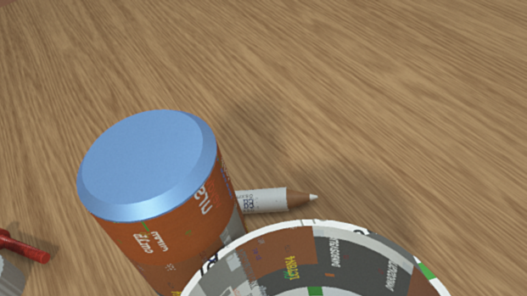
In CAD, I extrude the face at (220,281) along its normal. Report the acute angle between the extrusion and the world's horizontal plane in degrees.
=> 0
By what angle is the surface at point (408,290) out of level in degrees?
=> 90
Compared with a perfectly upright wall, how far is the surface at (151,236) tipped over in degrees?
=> 0
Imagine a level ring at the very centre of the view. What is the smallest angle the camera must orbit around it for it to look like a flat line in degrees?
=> 47
